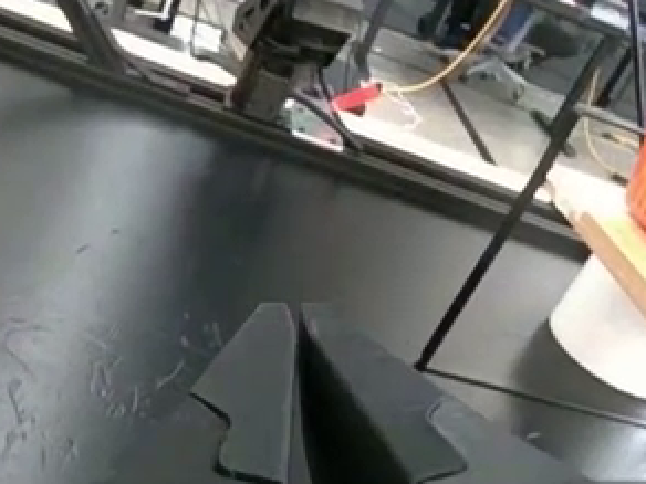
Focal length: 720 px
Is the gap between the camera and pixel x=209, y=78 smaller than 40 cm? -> No.
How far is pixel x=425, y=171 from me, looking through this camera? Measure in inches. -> 26.9
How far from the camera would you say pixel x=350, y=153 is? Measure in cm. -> 63.7
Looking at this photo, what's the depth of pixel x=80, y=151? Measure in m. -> 0.488
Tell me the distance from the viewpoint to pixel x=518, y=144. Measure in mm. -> 3402
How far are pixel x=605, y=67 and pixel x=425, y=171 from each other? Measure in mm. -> 3307
